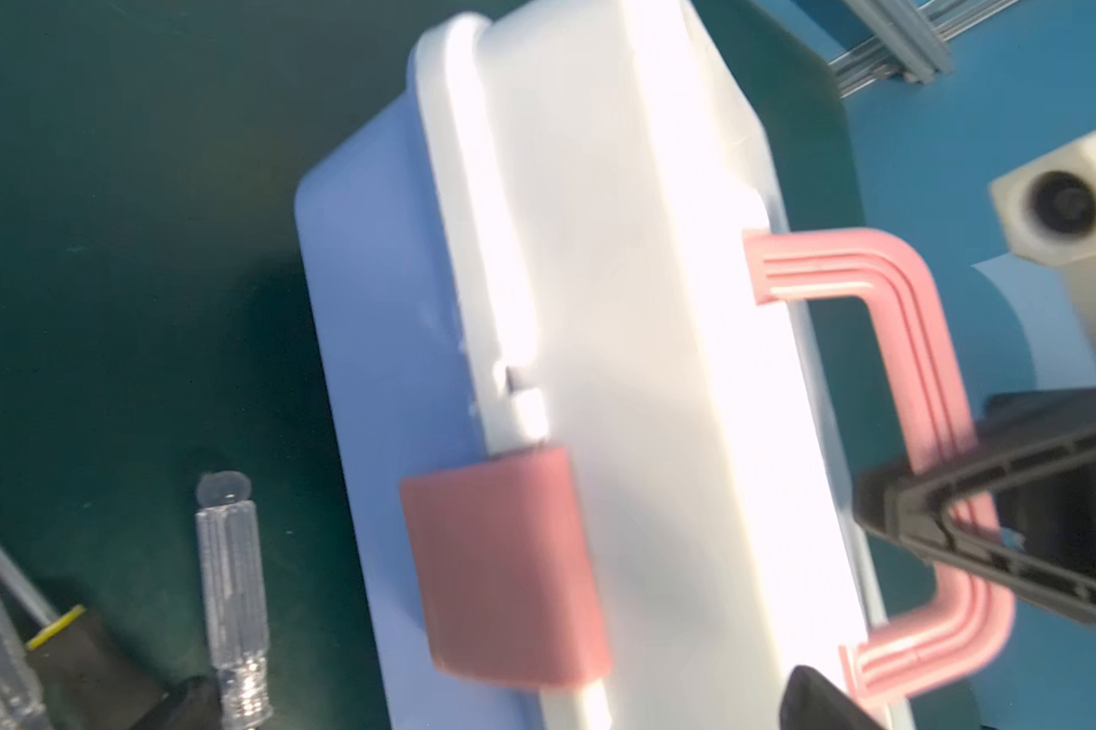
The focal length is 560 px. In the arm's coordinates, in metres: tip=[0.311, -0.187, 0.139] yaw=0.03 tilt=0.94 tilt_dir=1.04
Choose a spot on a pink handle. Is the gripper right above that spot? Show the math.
Pink handle: pixel (914, 332)
Going straight down, the gripper lands at: (273, 608)
Error right in the picture ≈ 0.114 m
Error up in the picture ≈ 0.071 m
Picture right, in the arm's axes = (cos(yaw), sin(yaw)) = (cos(0.03), sin(0.03)) = (1.000, 0.030)
Picture up, in the arm's axes = (-sin(yaw), cos(yaw)) = (-0.030, 1.000)
Move = error right × picture right + error up × picture up = 0.114 × (1.000, 0.030) + 0.071 × (-0.030, 1.000) = (0.112, 0.074) m
Target = tip + move = (0.311, -0.187) + (0.112, 0.074) = (0.423, -0.113) m
Distance to move = √(0.112² + 0.074²) = 0.134 m
Lined up (within 0.02 m)? 0.134 ≥ 0.02, so no
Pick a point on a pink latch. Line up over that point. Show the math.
Pink latch: pixel (503, 566)
Going straight down, the gripper lands at: (273, 608)
Error right in the picture ≈ 0.016 m
Error up in the picture ≈ 0.016 m
Picture right, in the arm's axes = (cos(yaw), sin(yaw)) = (cos(0.03), sin(0.03)) = (1.000, 0.030)
Picture up, in the arm's axes = (-sin(yaw), cos(yaw)) = (-0.030, 1.000)
Move = error right × picture right + error up × picture up = 0.016 × (1.000, 0.030) + 0.016 × (-0.030, 1.000) = (0.016, 0.016) m
Target = tip + move = (0.311, -0.187) + (0.016, 0.016) = (0.327, -0.171) m
Distance to move = √(0.016² + 0.016²) = 0.023 m
Lined up to begin with (within 0.02 m)? 0.023 ≥ 0.02, so no
